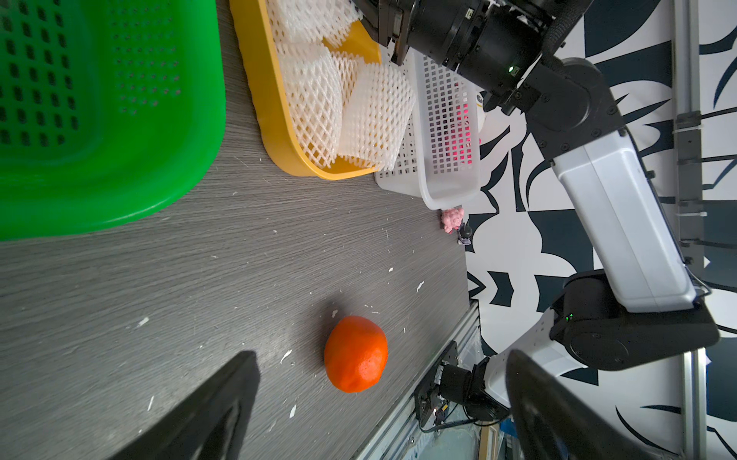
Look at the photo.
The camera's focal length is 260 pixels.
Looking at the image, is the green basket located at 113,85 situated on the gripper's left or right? I'd say left.
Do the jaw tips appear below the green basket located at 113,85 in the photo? Yes.
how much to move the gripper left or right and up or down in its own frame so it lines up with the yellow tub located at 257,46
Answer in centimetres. The gripper should go 9.9 centimetres left and 11.3 centimetres up.
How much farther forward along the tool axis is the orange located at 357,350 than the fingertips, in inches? 5.1 inches along the approach axis.
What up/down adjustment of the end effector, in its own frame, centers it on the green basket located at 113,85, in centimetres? Move 8.7 centimetres up.
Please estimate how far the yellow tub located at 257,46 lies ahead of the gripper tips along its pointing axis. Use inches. 7.6 inches.
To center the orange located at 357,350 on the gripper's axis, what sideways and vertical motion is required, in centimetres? To center the orange located at 357,350 on the tool axis, the gripper moves 1.9 centimetres left and 15.7 centimetres down.
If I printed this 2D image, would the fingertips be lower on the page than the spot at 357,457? No.
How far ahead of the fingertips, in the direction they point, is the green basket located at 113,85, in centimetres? 12.6 centimetres ahead.
